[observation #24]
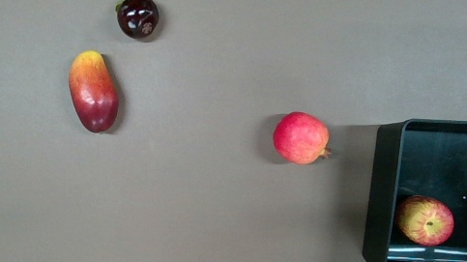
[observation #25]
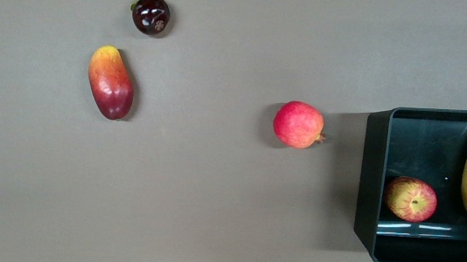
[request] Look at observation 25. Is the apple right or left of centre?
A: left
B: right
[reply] B
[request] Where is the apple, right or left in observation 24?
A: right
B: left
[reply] A
